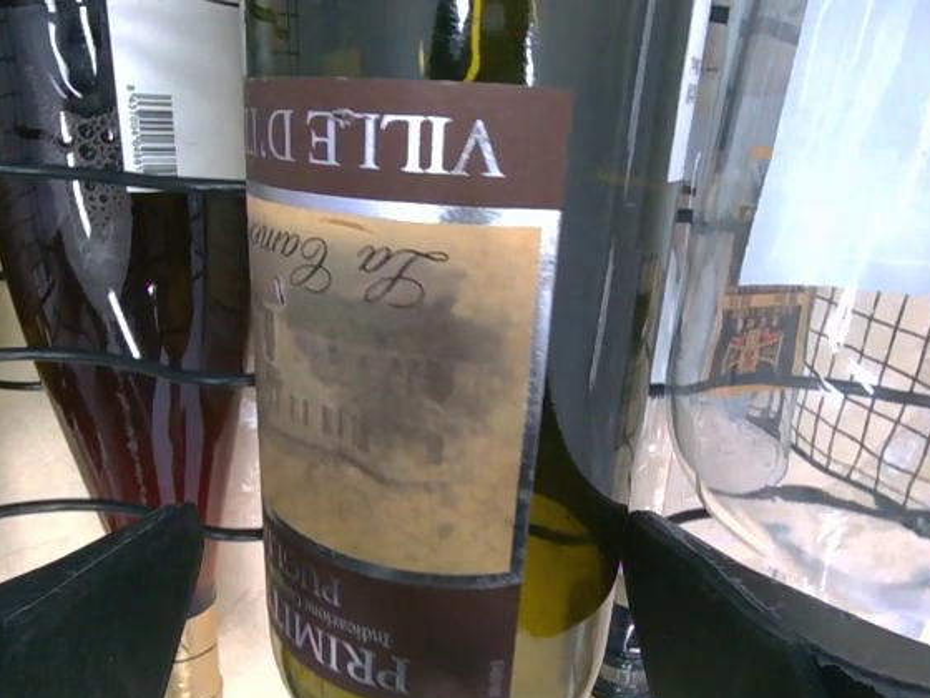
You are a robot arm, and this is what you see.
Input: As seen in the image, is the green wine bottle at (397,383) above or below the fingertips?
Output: above
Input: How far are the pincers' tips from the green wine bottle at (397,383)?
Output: 5.1 cm
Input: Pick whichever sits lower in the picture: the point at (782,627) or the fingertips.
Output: the point at (782,627)
